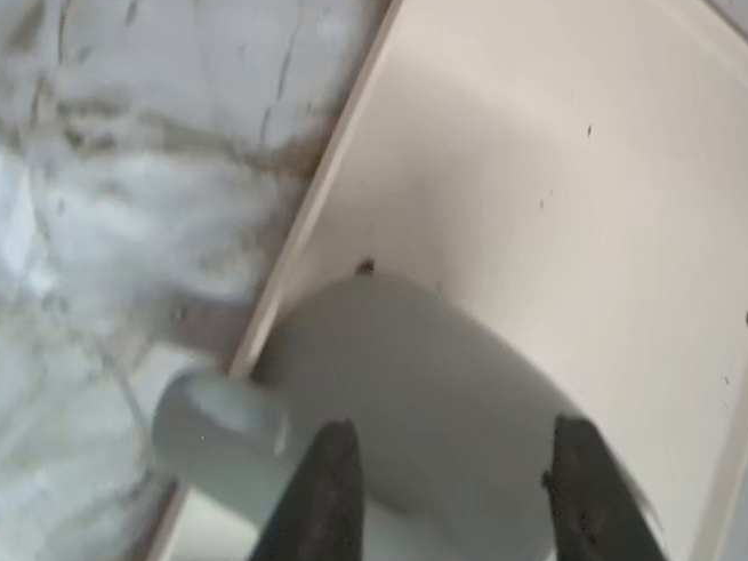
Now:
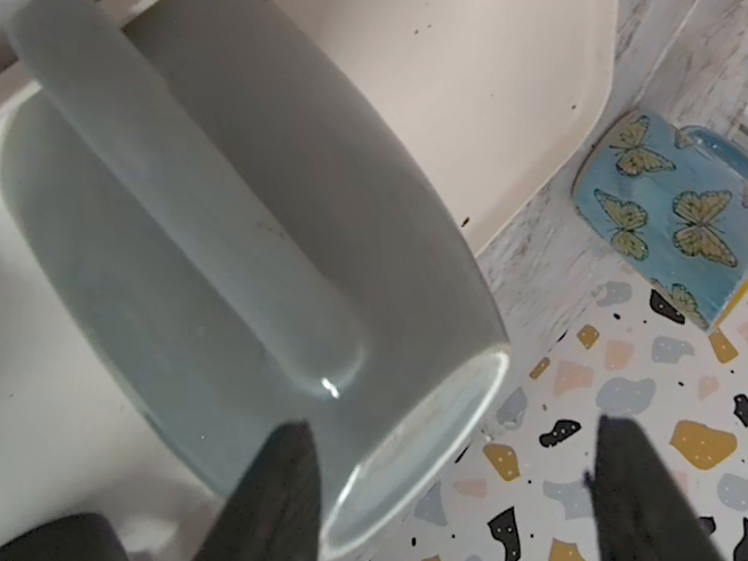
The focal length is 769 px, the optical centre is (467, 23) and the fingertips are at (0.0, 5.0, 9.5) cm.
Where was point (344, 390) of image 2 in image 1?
out of view
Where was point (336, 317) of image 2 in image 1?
[427, 554]
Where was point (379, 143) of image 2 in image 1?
[483, 356]
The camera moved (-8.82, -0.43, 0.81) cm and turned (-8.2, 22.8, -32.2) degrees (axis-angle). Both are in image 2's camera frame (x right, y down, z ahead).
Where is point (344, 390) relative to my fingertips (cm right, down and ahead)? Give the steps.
Match in image 1: out of view, so can't triangulate
Estimated depth ≈ 13.1 cm
Right of the camera ≈ -2.1 cm
Down from the camera ≈ 5.8 cm
From the fingertips = (right, down, depth) − fingertips = (-2.1, 5.8, 13.1) − (0.0, 5.0, 9.5) = (-2.1, 0.8, 3.6) cm
Between the fingers? no
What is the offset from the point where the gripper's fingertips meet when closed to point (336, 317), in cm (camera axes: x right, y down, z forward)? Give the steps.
Match in image 1: (427, 554)
Lens distortion: small
Without the rotation = (427, 554) rotated by (8.2, -22.8, 32.2) degrees = (-161, 289)
Disparity in x = -161 − 336 = -497 px
Pixels from centre = -161 − 467 = -628 px
Depth = (focal length × move right − pixels from centre × move ahead) ÷ disparity = (769 × (-8.82) − (-628) × 0.81) ÷ (-497) = (-6782.58 − (-508.68)) ÷ (-497) = -6273.9 ÷ (-497) = 12.6 cm
Right of the camera ≈ -2.1 cm
Down from the camera ≈ 4.5 cm
From the fingertips = (right, down, depth) − fingertips = (-2.1, 4.5, 12.6) − (0.0, 5.0, 9.5) = (-2.1, -0.5, 3.1) cm
Between the fingers? no
